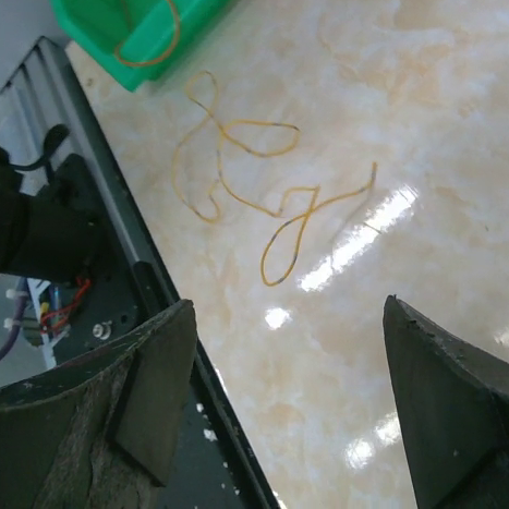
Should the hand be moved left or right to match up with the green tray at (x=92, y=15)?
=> left
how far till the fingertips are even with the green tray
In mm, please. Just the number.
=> 298
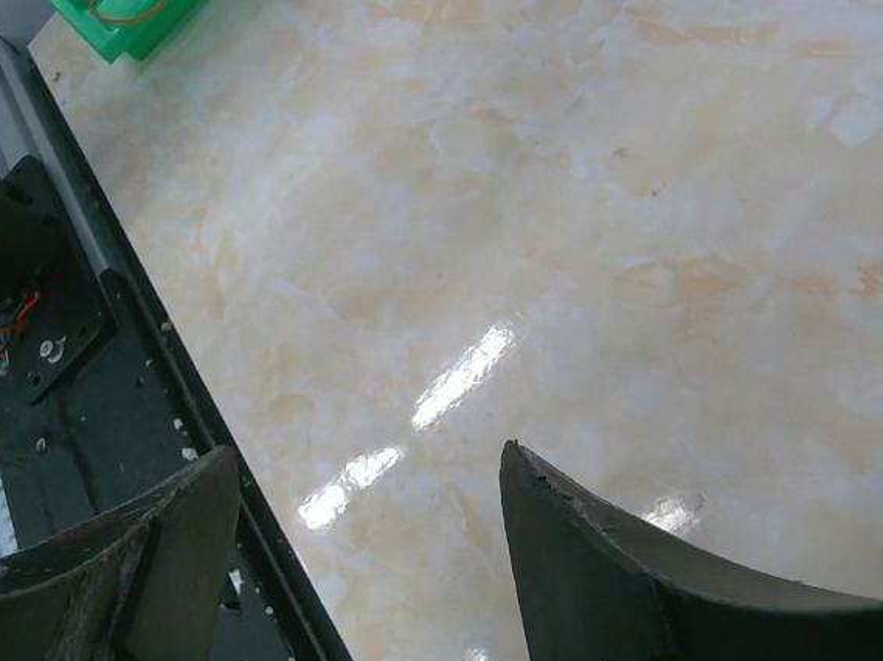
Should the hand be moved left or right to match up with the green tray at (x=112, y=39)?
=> left
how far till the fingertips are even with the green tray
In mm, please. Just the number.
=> 320
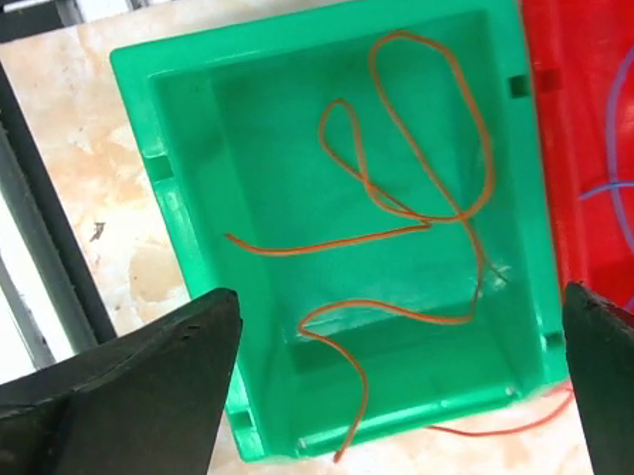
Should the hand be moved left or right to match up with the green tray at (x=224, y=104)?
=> left
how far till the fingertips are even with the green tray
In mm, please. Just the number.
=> 109
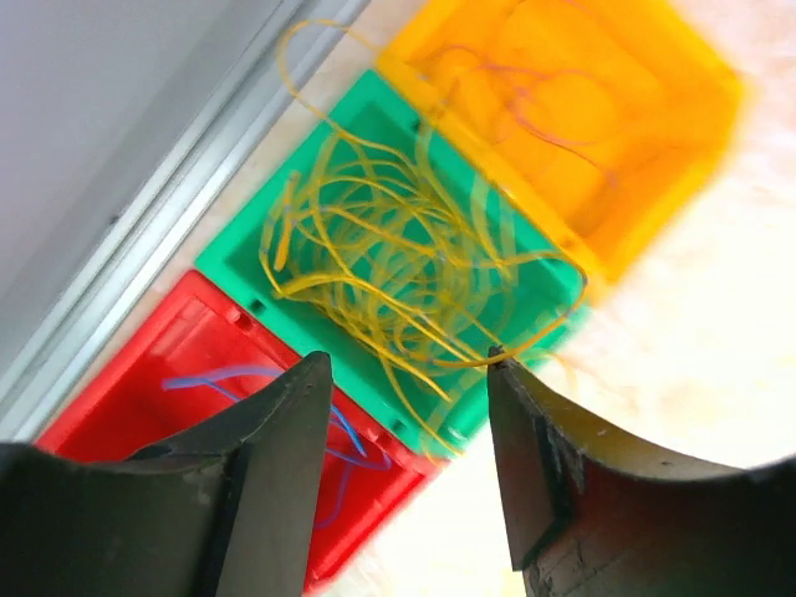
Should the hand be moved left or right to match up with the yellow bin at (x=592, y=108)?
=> right
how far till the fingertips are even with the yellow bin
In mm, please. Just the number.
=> 205
